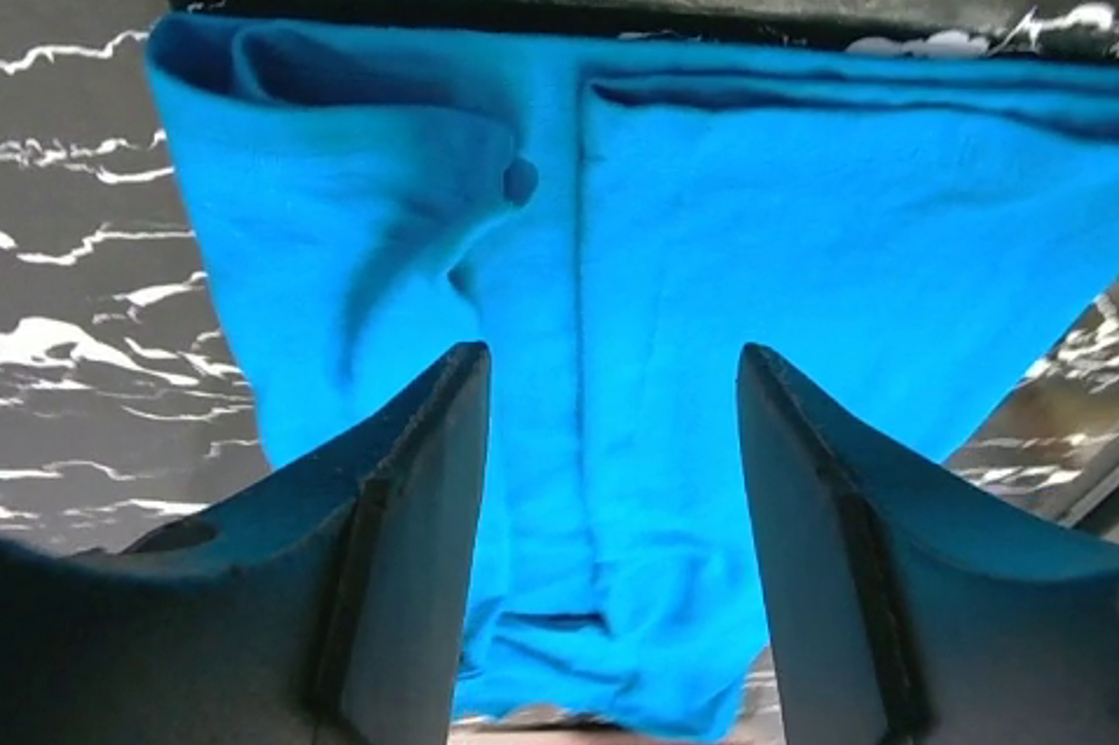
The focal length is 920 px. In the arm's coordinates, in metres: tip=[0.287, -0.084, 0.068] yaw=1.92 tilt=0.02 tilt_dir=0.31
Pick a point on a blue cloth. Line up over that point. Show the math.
Blue cloth: at (609, 209)
Where the gripper would land: (613, 134)
Error right in the image ≈ -0.001 m
Error up in the image ≈ -0.026 m
Image right, in the arm's axes = (cos(yaw), sin(yaw)) = (cos(1.92), sin(1.92)) = (-0.342, 0.940)
Image up, in the arm's axes = (-sin(yaw), cos(yaw)) = (-0.940, -0.342)
Move = error right * image right + error up * image up = -0.001 * (-0.342, 0.940) + (-0.026) * (-0.940, -0.342) = (0.025, 0.008) m
Target = tip + move = (0.287, -0.084) + (0.025, 0.008) = (0.312, -0.076) m
Distance to move = sqrt(0.025^2 + 0.008^2) = 0.026 m
Lined up to begin with (within 0.02 m)? 0.026 >= 0.02, so no
